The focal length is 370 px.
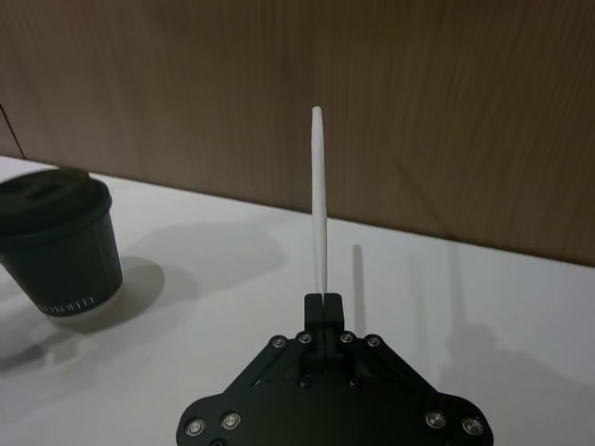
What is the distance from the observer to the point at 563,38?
262mm

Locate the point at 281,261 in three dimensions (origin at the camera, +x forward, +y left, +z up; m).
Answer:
(0.362, 0.016, -0.039)

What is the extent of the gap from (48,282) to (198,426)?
0.733 feet

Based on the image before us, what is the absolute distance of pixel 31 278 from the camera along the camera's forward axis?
0.26 m

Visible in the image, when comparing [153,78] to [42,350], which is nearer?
[42,350]

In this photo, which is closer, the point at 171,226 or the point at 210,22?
the point at 210,22

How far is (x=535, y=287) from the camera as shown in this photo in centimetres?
32.6

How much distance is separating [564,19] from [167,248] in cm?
38.6

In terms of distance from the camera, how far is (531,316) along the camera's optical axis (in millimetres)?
298

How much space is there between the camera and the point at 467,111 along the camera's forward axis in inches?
12.29

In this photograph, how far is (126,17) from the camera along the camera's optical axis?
0.39 m

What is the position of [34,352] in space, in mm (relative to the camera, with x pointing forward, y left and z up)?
(272, 197, -98)

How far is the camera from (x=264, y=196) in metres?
0.45

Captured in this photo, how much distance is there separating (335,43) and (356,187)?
0.14 m

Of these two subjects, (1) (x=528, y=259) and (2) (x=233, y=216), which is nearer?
(1) (x=528, y=259)

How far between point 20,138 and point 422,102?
59.4 centimetres

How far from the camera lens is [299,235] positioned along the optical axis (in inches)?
15.69
